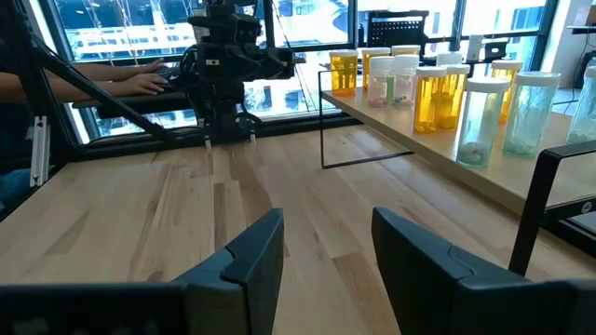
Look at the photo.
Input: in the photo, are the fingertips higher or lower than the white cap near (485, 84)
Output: lower
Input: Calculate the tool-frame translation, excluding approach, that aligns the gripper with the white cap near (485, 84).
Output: right by 4.2 inches / up by 1.5 inches
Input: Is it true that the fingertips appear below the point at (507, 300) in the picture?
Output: no
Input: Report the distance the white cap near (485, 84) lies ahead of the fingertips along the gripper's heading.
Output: approximately 4.2 inches
